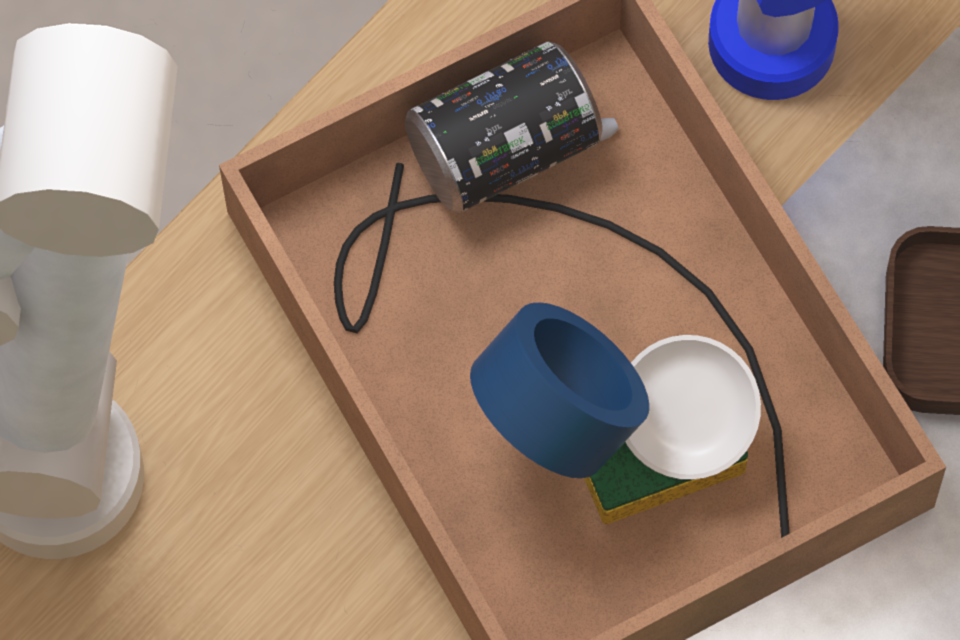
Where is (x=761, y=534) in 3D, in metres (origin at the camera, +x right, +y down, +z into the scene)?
(0.178, 0.136, 2.440)

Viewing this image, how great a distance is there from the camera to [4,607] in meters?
2.433

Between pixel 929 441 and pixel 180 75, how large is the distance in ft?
3.702

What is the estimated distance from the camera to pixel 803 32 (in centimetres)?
251.9

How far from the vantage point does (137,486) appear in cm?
243.7

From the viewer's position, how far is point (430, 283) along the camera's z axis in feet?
8.228

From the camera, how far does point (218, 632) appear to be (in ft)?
7.956

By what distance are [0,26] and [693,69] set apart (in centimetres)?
103.7

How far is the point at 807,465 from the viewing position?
2.458 metres

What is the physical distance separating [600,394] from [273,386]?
0.223 meters

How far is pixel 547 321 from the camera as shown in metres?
2.387

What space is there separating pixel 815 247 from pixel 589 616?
29.4 cm

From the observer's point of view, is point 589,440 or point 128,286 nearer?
point 589,440

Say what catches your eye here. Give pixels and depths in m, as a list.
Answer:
- can (504, 126): 2.459 m

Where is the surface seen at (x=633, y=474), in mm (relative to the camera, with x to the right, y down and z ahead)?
(97, 97, 2422)

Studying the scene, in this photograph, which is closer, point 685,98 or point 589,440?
point 589,440

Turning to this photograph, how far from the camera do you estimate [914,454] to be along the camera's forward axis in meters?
2.398
